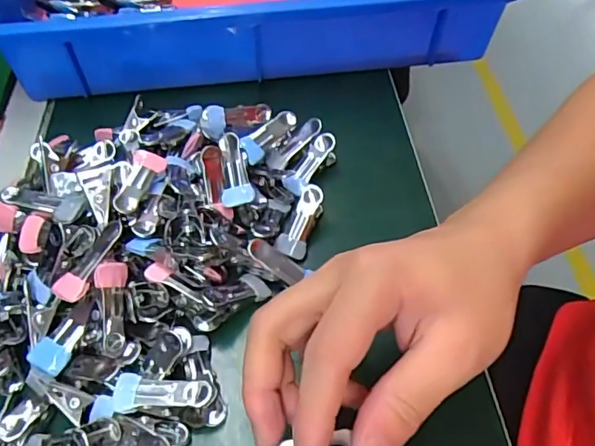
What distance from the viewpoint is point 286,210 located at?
0.366 metres

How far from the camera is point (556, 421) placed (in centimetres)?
39.1

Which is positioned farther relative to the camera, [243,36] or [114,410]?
[243,36]

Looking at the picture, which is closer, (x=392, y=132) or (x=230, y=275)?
(x=230, y=275)

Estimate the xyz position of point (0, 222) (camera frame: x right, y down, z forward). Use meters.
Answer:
(-0.200, 0.000, 0.335)

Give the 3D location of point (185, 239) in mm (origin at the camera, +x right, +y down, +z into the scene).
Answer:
(-71, 10, 321)

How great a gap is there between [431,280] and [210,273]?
15.1 cm

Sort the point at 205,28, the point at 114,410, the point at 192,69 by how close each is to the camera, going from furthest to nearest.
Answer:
the point at 192,69, the point at 205,28, the point at 114,410

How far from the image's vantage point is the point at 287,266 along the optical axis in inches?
13.00

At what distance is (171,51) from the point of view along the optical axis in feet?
1.353

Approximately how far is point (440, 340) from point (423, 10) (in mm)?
289

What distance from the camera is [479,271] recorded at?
8.95 inches

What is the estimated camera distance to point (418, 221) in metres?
0.374

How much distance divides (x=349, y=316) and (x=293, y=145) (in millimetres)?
219

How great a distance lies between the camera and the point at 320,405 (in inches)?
7.61

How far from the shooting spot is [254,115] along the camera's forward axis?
15.86 inches

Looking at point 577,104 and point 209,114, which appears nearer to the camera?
point 577,104

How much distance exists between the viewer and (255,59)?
433mm

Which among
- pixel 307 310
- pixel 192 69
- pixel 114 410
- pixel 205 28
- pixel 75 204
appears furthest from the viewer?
pixel 192 69

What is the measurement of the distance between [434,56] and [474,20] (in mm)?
43

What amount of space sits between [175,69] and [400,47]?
0.190 meters

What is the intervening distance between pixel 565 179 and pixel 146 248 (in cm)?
24.1

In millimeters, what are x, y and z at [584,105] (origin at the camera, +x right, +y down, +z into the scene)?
(186, -76, 349)
